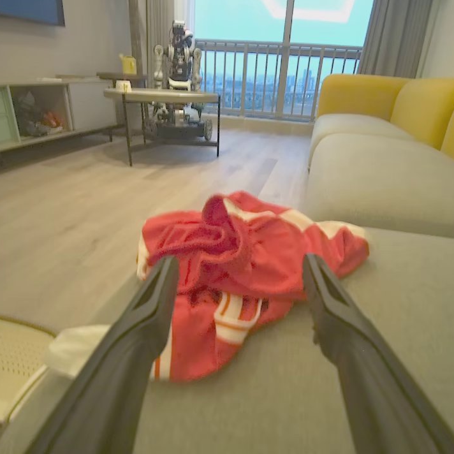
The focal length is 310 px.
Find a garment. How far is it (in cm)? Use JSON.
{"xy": [239, 242], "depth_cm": 30.3}
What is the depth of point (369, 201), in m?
0.724
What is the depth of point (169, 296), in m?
0.091
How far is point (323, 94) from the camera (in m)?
2.802
